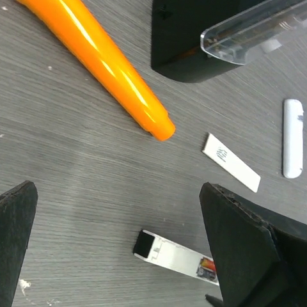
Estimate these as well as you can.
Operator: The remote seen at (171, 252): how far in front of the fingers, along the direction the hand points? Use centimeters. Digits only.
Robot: 3.1
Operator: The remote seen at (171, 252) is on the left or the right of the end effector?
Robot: right
